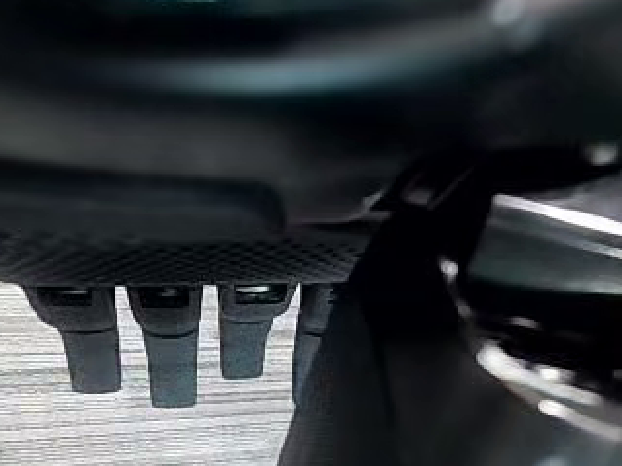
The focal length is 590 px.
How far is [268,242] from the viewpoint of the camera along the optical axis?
81mm

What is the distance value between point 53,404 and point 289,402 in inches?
9.23

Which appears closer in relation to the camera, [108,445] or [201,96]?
[201,96]

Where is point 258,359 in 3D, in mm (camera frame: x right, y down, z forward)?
(-14, 33, 154)

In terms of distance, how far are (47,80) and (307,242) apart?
3.9 centimetres

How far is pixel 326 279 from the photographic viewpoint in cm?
9.5

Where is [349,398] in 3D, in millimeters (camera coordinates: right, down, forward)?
(4, 19, 66)

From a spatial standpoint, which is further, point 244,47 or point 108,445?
point 108,445

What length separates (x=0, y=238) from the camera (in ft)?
0.253

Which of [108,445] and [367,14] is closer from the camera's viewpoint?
[367,14]

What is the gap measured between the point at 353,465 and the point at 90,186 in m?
0.042

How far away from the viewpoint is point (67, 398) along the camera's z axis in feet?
1.727

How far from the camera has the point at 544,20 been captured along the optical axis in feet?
0.185

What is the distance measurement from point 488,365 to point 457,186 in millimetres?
21

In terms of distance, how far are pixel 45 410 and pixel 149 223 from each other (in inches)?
20.85

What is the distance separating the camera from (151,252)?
8.4 centimetres

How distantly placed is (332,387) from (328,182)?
24 millimetres

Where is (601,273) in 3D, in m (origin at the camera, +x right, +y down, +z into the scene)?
(0.028, 0.005, 0.064)

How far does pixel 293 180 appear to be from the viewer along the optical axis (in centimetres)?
6.6

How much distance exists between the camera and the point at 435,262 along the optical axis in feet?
0.213

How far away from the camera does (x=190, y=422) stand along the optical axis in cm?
55.6
